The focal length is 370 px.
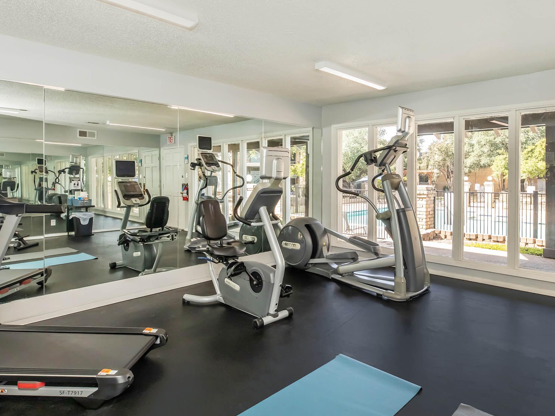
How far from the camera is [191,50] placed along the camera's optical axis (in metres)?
3.61

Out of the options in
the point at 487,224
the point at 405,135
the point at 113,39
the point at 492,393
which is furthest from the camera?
the point at 487,224

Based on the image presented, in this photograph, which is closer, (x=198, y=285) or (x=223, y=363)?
(x=223, y=363)

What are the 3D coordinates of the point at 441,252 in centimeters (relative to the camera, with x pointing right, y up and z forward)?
(243, -68, 560)

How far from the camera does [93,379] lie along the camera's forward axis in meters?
2.06

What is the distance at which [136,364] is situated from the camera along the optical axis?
8.63 ft

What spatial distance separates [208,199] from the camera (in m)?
3.96

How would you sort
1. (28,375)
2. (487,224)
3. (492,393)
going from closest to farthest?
(28,375), (492,393), (487,224)

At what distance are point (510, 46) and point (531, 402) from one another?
10.2ft

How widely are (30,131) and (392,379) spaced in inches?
146

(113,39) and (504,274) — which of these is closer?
(113,39)

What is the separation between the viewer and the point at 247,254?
5763 millimetres

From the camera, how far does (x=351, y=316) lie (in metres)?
3.74

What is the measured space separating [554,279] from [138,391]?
15.6ft

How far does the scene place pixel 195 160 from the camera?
477cm

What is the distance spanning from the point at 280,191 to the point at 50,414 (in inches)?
97.4

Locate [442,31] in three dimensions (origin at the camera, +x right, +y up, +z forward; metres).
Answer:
(1.42, 1.52, 3.29)

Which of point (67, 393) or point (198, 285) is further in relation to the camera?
point (198, 285)

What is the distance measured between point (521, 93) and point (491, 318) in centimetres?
283

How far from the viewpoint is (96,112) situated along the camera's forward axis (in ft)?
12.4

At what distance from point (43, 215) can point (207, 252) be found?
63.8 inches

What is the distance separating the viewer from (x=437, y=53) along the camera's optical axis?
383 centimetres

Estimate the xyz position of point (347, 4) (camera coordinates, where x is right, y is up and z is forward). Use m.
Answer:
(0.50, 1.49, 2.75)
